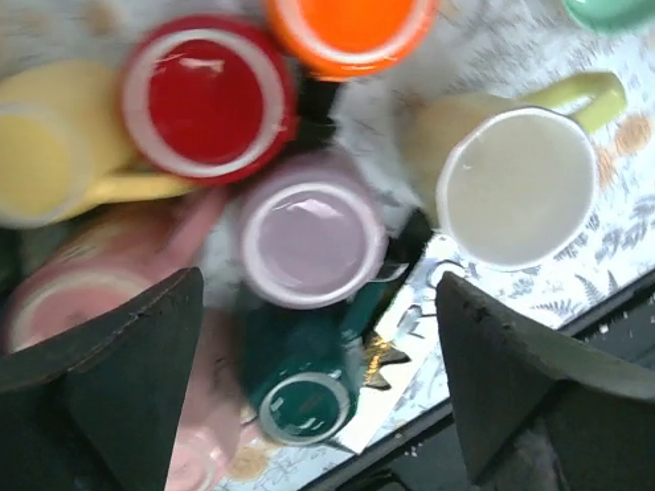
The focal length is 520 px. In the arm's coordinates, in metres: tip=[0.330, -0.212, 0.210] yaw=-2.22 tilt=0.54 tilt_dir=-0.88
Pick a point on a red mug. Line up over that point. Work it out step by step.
Red mug: at (207, 88)
Where the gripper would land: (285, 160)
Offset right in the image ~ -0.037 m
Offset up in the image ~ 0.039 m
Image right, in the arm's axes = (cos(yaw), sin(yaw)) = (cos(-2.22), sin(-2.22)) = (-0.605, -0.797)
Image up, in the arm's axes = (-sin(yaw), cos(yaw)) = (0.797, -0.605)
Move = offset right * image right + offset up * image up = -0.037 * (-0.605, -0.797) + 0.039 * (0.797, -0.605) = (0.053, 0.006) m
New position = tip + move = (0.330, -0.212) + (0.053, 0.006) = (0.383, -0.206) m
Length of the move = sqrt(0.053**2 + 0.006**2) = 0.053 m
Lined up before the move (within 0.02 m)? 0.053 >= 0.02, so no
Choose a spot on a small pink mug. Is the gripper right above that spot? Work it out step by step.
Small pink mug: at (139, 242)
Where the gripper would land: (285, 160)
Offset right in the image ~ -0.076 m
Offset up in the image ~ -0.037 m
Image right, in the arm's axes = (cos(yaw), sin(yaw)) = (cos(-2.22), sin(-2.22)) = (-0.605, -0.797)
Image up, in the arm's axes = (-sin(yaw), cos(yaw)) = (0.797, -0.605)
Move = offset right * image right + offset up * image up = -0.076 * (-0.605, -0.797) + (-0.037) * (0.797, -0.605) = (0.016, 0.083) m
New position = tip + move = (0.330, -0.212) + (0.016, 0.083) = (0.346, -0.129) m
Length of the move = sqrt(0.016**2 + 0.083**2) = 0.085 m
Lined up (within 0.02 m)? 0.085 >= 0.02, so no
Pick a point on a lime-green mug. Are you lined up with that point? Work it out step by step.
Lime-green mug: at (503, 170)
Where the gripper would land: (285, 160)
Offset right in the image ~ 0.115 m
Offset up in the image ~ -0.004 m
Image right, in the arm's axes = (cos(yaw), sin(yaw)) = (cos(-2.22), sin(-2.22)) = (-0.605, -0.797)
Image up, in the arm's axes = (-sin(yaw), cos(yaw)) = (0.797, -0.605)
Move = offset right * image right + offset up * image up = 0.115 * (-0.605, -0.797) + (-0.004) * (0.797, -0.605) = (-0.073, -0.089) m
New position = tip + move = (0.330, -0.212) + (-0.073, -0.089) = (0.257, -0.301) m
Length of the move = sqrt((-0.073)**2 + (-0.089)**2) = 0.115 m
Lined up (within 0.02 m)? 0.115 >= 0.02, so no
